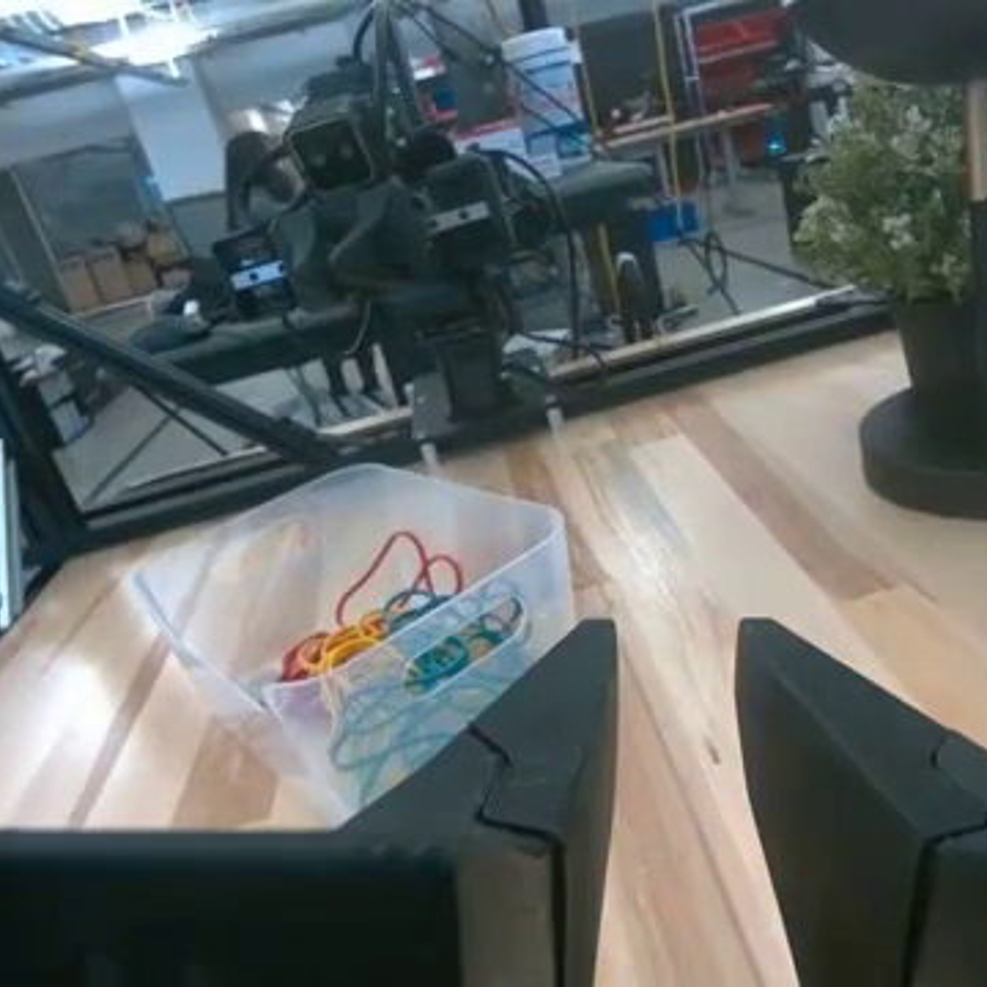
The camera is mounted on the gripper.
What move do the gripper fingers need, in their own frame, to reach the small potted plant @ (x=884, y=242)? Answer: 6.0 inches right, 0.7 inches up, 16.5 inches forward.
